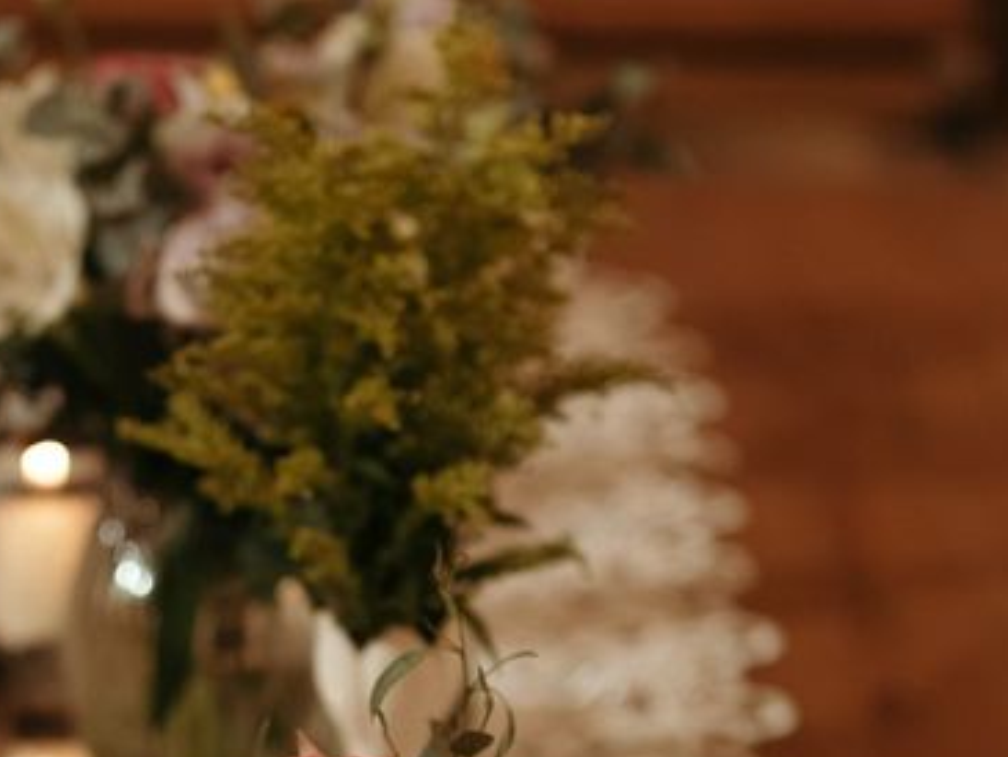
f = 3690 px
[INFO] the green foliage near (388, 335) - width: 0.19m.
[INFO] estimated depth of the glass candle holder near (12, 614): 1.43m.
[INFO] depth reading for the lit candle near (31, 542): 1.43m.
